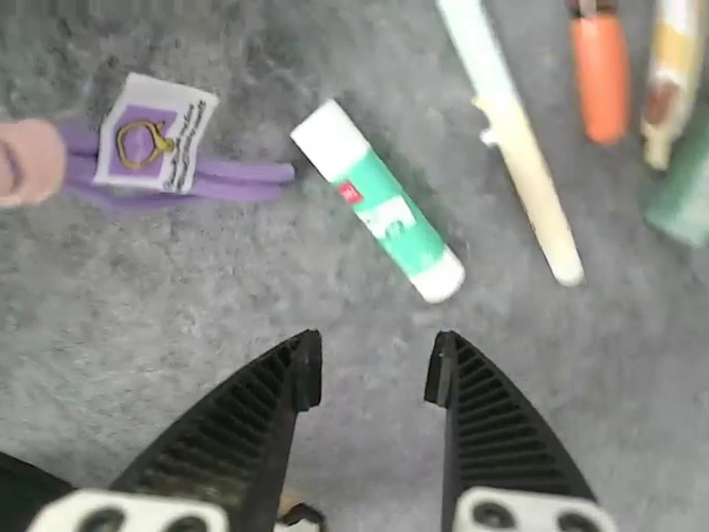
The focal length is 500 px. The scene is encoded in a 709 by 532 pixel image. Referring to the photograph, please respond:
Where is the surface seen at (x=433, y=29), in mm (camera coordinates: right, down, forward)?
(25, -85, 180)

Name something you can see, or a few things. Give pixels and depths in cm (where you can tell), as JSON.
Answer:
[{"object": "zip pull strap", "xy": [212, 178], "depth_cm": 17.3}, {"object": "small white tag", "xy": [156, 141]}, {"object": "pink bead", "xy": [28, 162]}]

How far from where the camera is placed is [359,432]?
242mm

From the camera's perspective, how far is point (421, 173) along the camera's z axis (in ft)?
0.647

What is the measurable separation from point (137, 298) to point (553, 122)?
184 mm

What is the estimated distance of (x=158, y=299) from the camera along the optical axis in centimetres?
21.5

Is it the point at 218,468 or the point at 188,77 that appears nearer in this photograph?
the point at 218,468

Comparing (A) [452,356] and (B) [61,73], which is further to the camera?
(B) [61,73]

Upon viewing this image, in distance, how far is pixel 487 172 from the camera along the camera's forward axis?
0.197m

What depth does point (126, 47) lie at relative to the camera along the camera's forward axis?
0.180 meters

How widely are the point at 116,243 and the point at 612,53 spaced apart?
0.662 feet

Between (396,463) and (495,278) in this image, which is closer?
(495,278)

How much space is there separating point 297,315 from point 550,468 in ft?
0.486

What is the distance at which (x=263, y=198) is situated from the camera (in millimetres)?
193

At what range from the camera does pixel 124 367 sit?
226mm

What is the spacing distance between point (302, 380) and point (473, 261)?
0.115 meters

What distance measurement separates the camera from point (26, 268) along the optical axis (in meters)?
0.209

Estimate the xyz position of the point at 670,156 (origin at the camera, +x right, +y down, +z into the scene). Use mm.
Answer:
(119, -43, 196)
